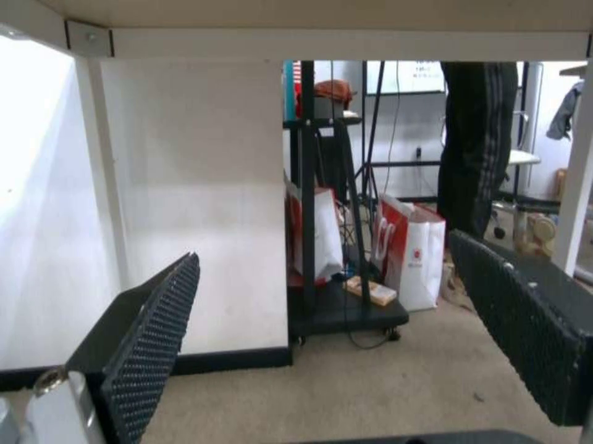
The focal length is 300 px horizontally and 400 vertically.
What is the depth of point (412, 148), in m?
2.979
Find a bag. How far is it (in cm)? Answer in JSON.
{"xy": [408, 232], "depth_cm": 111.9}
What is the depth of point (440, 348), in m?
0.994
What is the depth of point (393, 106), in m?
2.876
